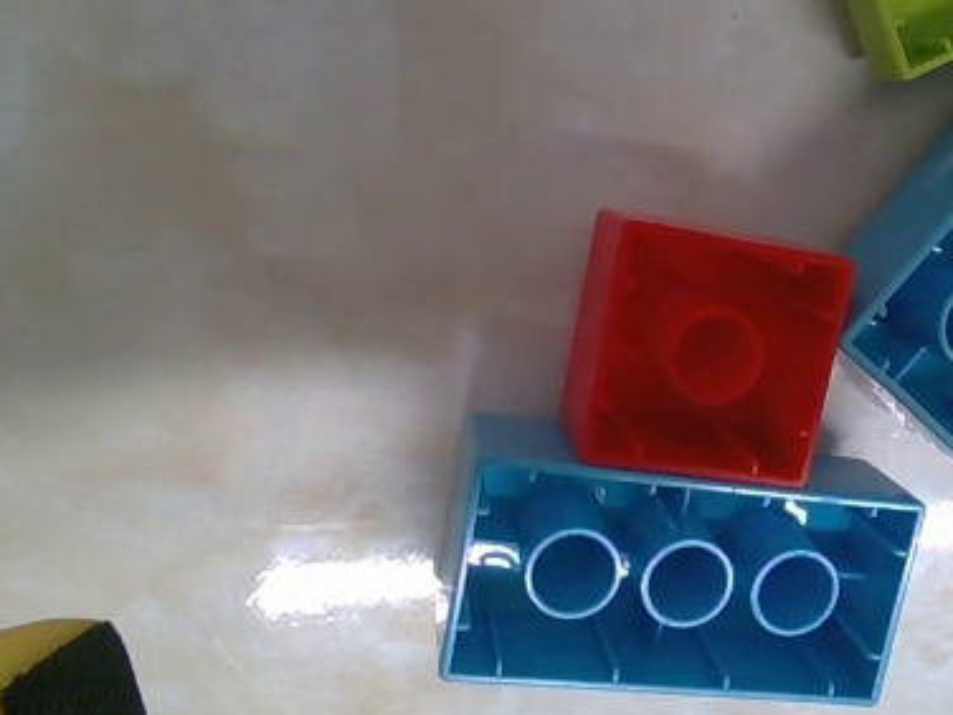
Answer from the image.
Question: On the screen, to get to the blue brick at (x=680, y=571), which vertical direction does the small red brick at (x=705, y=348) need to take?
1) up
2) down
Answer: 2)

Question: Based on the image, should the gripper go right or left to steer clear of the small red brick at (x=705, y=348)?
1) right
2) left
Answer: 2)

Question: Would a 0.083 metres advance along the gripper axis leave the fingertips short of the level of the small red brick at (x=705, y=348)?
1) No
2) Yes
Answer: 1)

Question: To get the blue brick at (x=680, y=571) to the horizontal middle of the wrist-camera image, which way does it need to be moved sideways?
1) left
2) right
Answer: 1)

